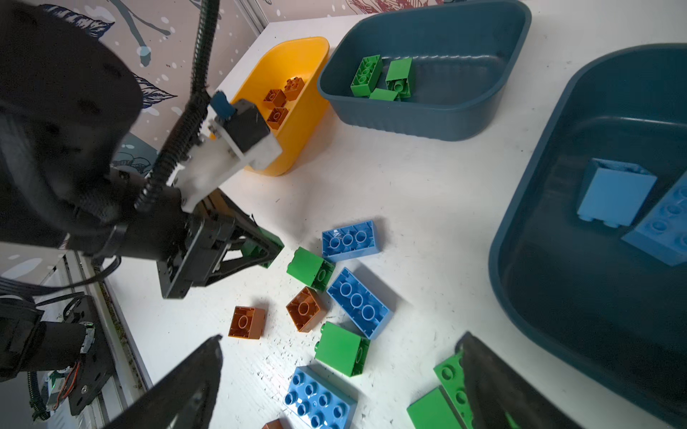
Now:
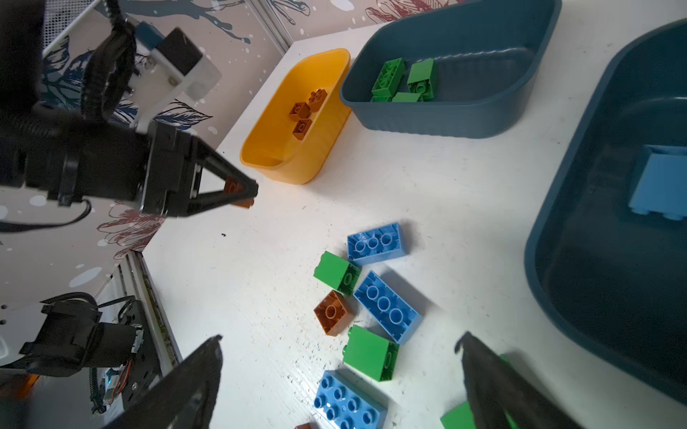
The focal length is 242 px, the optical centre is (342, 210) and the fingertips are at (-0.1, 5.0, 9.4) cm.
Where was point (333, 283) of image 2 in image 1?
[306, 279]
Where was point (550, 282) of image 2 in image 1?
[508, 281]
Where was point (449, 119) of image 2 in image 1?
[425, 121]
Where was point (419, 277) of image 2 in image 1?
[391, 274]
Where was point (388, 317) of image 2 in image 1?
[360, 313]
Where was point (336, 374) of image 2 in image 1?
[308, 370]
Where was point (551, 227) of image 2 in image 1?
[513, 230]
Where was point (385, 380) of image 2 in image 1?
[356, 375]
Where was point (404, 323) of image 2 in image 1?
[375, 319]
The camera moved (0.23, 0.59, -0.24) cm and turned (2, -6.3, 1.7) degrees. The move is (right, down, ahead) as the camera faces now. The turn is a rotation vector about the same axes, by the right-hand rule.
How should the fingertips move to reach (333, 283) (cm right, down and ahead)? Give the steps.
Match in image 1: (306, 279)
Lens distortion: small
With the camera's turn undone = (306, 279) rotated by (-2, 6.3, -1.7) degrees = (335, 288)
Disparity in y = 288 - 283 = 5 px, too small to triangulate
Estimated depth: about 26.6 cm
Right of the camera: about -1.0 cm
Down from the camera: about 7.6 cm
From the fingertips = (right, down, depth) - fingertips = (-1.0, 7.6, 26.6) - (-0.1, 5.0, 9.4) = (-0.9, 2.6, 17.2) cm
Would the fingertips close on that exact spot? no
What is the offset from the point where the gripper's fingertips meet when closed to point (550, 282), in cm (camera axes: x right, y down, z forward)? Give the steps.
Match in image 1: (508, 281)
Lens distortion: small
With the camera's turn undone = (508, 281) rotated by (-2, 6.3, -1.7) degrees = (555, 291)
Disparity in y = 291 - 282 = 9 px, too small to triangulate
Estimated depth: about 19.5 cm
Right of the camera: about 16.8 cm
Down from the camera: about 5.5 cm
From the fingertips = (right, down, depth) - fingertips = (16.8, 5.5, 19.5) - (-0.1, 5.0, 9.4) = (16.9, 0.5, 10.1) cm
Would the fingertips close on that exact spot? no
